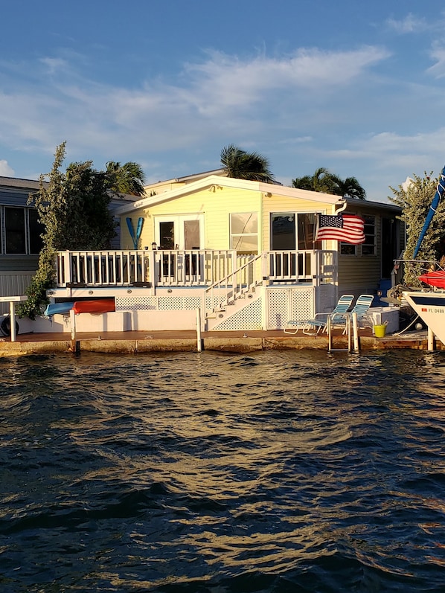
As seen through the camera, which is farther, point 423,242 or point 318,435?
point 423,242

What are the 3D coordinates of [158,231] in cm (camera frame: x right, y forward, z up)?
(-215, 1922, 219)

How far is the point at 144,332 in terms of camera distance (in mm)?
16000

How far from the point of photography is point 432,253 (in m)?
18.5

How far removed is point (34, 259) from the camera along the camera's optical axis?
1881cm

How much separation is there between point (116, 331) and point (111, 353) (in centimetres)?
179

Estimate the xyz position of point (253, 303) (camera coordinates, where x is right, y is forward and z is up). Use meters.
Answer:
(0.86, 16.02, -0.21)

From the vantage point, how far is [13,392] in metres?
11.0

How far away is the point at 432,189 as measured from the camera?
1839 cm

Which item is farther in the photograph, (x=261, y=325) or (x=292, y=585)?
(x=261, y=325)

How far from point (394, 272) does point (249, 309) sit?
559 cm

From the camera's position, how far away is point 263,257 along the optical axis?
15648 mm

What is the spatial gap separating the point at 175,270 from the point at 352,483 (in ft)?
34.0

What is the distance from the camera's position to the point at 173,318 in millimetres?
16438

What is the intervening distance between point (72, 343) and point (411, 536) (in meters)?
10.7

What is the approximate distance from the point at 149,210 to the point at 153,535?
48.0ft

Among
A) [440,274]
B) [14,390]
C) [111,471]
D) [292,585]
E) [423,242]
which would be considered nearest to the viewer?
[292,585]

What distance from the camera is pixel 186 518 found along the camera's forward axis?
19.5 ft

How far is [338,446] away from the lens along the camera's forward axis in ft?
26.0

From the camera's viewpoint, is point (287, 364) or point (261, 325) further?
point (261, 325)

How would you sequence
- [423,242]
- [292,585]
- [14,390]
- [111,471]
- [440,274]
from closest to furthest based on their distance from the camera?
1. [292,585]
2. [111,471]
3. [14,390]
4. [440,274]
5. [423,242]

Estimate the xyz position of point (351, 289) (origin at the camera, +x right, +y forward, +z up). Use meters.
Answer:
(4.44, 19.78, 0.26)

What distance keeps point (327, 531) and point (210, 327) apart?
422 inches
